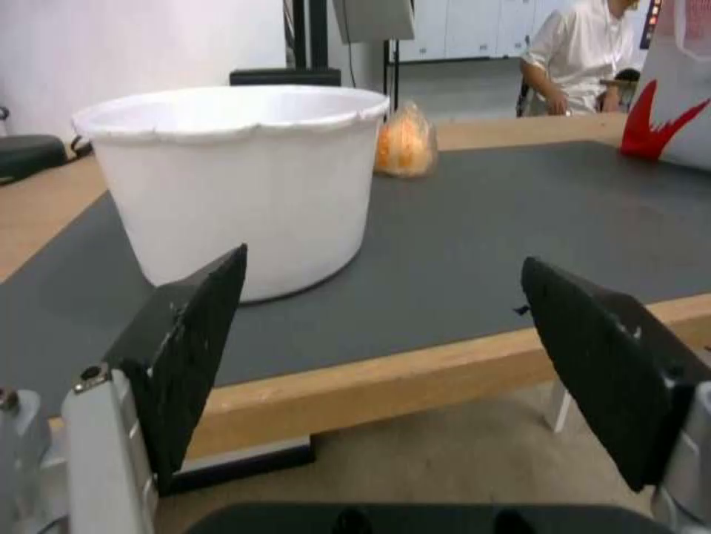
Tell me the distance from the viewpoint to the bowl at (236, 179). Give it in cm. 22.1 cm
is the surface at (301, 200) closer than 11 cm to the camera Nope
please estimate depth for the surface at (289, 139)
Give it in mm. 221 mm
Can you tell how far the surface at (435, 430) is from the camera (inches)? 46.5 in
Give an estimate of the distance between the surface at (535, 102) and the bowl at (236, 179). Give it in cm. 233.7 cm
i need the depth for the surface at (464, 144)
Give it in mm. 655 mm
